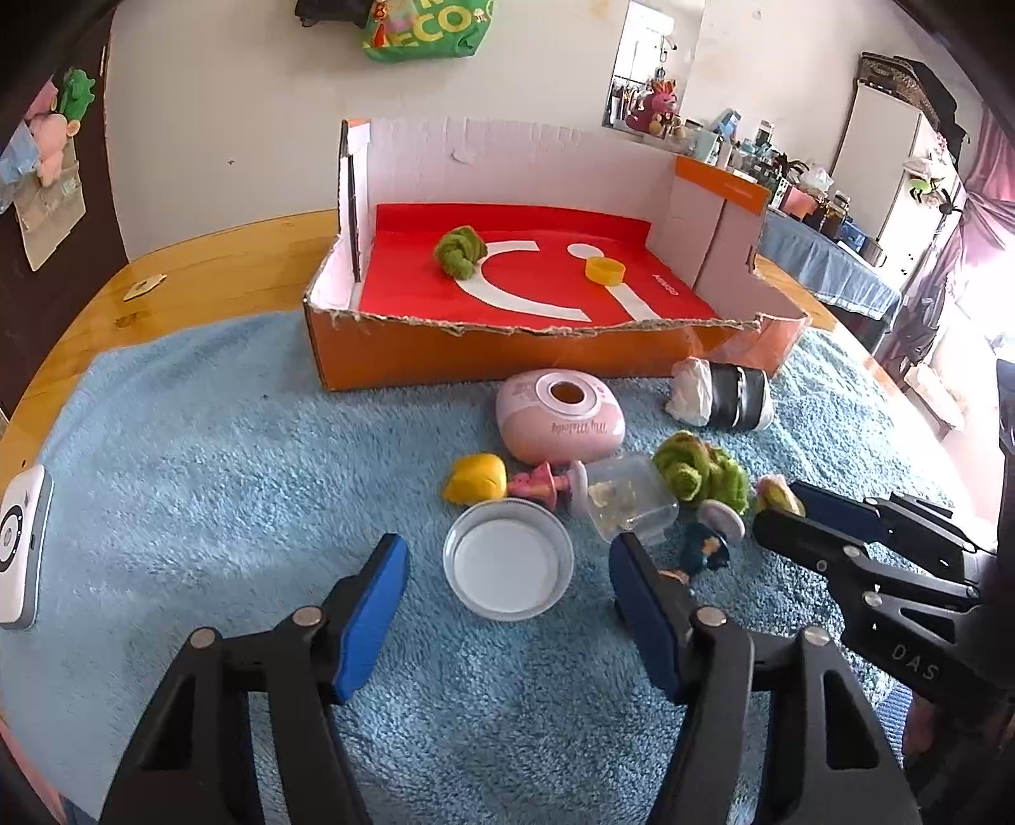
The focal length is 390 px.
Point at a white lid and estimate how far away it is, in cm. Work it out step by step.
Pixel: (507, 574)
Opposite edges: (444, 572), (573, 549)
Apparent span = √((573 - 444)² + (572 - 549)²) = 131 px
Actual span ≈ 4.2 cm
Depth = focal length × actual span / apparent span = 390 × 4.2 / 131 = 12.5 cm
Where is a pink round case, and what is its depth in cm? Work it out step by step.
Pixel: (562, 416)
Opposite edges: (495, 416), (623, 416)
Apparent span = 623 - 495 = 128 px
Actual span ≈ 5.1 cm
Depth = focal length × actual span / apparent span = 390 × 5.1 / 128 = 15.5 cm
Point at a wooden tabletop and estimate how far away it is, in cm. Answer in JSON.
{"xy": [210, 267], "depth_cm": 26.1}
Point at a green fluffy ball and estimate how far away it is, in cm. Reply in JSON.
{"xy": [459, 253], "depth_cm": 23.6}
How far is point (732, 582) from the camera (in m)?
0.129
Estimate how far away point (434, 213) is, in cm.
28.3
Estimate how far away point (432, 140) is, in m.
0.239
